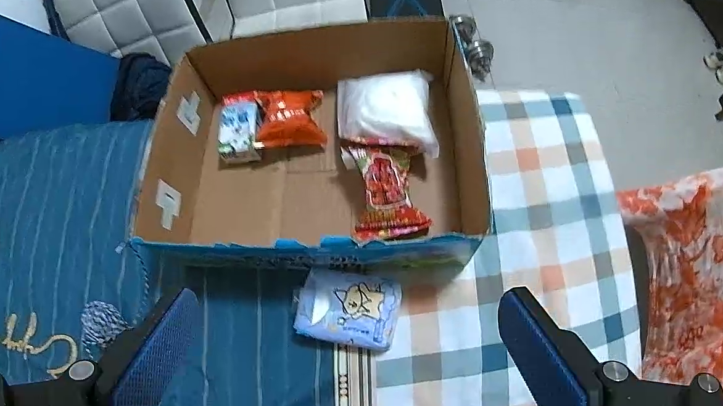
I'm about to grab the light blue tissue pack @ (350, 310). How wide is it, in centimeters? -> Best guess: 9.9 centimeters.
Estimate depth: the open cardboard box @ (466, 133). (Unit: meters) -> It's roughly 0.370 meters from the lens.
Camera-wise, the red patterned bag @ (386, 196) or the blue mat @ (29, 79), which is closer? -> That's the red patterned bag.
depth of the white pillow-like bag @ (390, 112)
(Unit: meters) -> 0.400 meters.
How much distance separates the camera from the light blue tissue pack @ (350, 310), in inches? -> It's roughly 14.0 inches from the lens.
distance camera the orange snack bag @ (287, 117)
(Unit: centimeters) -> It's about 43.1 centimeters away.
